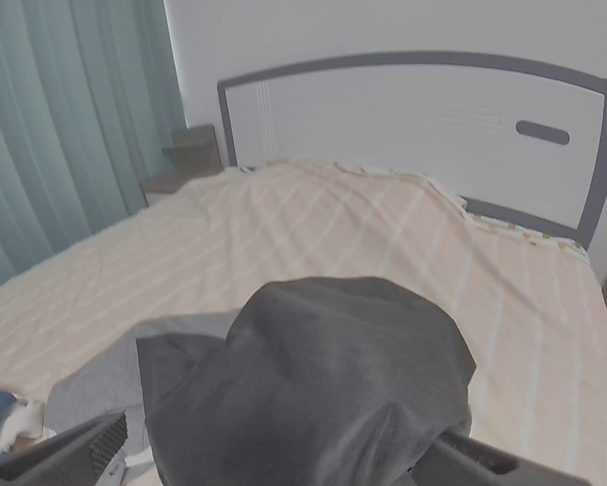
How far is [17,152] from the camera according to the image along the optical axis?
2.208ft

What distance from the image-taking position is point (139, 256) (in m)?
0.629

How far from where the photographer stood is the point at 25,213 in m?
0.736

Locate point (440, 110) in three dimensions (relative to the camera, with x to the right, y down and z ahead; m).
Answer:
(0.397, -0.374, 0.722)

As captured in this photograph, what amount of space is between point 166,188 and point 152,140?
1.010ft

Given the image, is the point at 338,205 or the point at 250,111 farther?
the point at 250,111

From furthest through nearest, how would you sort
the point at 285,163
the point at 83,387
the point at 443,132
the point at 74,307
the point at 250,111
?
the point at 250,111, the point at 285,163, the point at 443,132, the point at 74,307, the point at 83,387

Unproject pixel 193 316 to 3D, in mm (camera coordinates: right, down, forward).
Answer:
(-160, 106, 365)

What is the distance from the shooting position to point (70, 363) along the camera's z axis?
314 mm

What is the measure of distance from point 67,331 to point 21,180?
0.852 meters

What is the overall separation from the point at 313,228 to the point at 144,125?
45.86 inches

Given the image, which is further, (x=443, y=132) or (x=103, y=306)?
(x=443, y=132)

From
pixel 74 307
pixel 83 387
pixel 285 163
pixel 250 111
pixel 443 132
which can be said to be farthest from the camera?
pixel 250 111

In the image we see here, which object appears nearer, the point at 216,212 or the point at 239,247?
the point at 239,247

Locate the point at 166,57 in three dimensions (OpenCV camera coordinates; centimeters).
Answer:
(-66.2, -100.2, 117.3)

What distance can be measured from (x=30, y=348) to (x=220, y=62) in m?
1.283

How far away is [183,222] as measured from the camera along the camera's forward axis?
2.596 ft

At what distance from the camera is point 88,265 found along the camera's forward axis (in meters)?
0.609

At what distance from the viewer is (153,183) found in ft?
4.270

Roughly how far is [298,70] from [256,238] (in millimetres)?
669

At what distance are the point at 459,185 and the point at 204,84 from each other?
3.874 ft

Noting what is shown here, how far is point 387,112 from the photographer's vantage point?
81.2 cm

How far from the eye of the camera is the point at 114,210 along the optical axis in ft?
3.697
